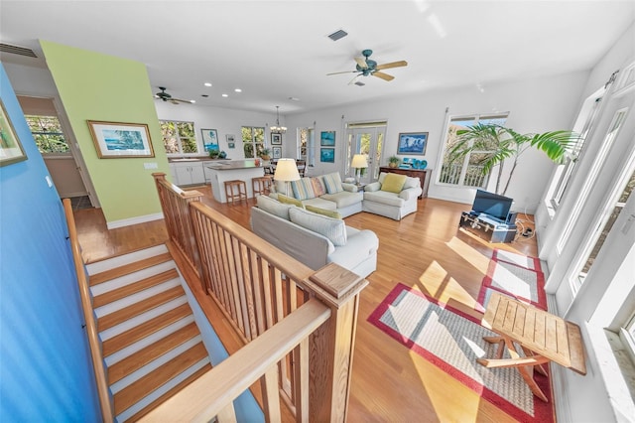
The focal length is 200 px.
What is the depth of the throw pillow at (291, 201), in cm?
268.2
